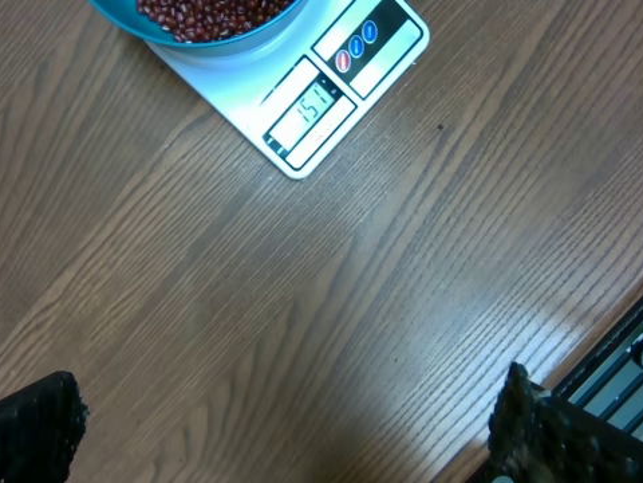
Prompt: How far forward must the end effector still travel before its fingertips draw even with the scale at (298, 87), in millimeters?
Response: 274 mm

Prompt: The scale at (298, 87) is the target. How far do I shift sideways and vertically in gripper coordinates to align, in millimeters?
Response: Right: 2 mm and up: 33 mm

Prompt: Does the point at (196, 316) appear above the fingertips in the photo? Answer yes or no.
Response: Yes

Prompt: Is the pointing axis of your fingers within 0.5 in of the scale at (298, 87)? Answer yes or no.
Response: No

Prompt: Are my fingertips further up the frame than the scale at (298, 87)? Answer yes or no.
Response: No

